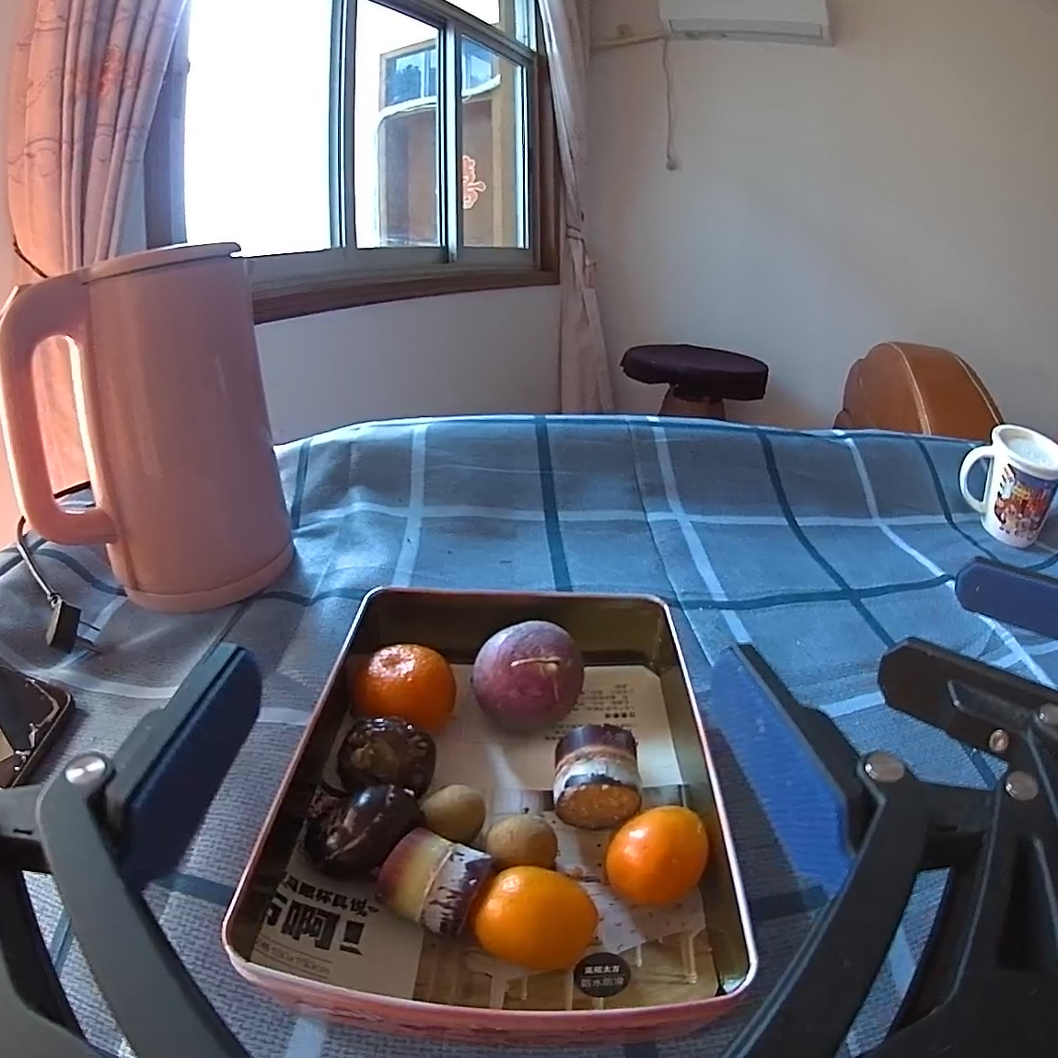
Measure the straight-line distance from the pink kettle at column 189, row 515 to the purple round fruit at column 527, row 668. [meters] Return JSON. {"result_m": 0.232}
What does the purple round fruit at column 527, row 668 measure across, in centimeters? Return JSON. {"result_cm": 5.0}
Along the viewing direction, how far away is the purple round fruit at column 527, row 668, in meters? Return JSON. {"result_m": 0.225}
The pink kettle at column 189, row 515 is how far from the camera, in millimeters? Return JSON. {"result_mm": 321}
